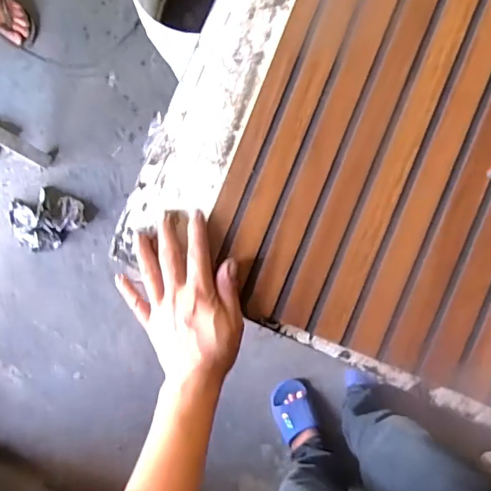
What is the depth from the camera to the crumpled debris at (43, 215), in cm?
130.5
